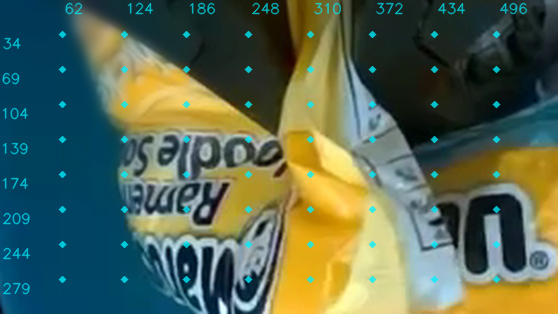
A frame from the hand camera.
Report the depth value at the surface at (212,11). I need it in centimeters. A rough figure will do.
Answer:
~7cm
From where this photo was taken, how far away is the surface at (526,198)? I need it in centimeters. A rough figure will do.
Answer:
~8cm
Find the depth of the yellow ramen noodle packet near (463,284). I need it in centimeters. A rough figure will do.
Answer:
~9cm
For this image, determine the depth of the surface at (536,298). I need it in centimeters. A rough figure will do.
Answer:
~8cm
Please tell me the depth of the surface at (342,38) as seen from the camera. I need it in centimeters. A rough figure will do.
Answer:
~8cm
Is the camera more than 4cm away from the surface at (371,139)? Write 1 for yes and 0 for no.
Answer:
1
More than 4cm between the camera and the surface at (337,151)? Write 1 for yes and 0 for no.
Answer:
1
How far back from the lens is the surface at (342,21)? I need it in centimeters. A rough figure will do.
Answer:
~8cm
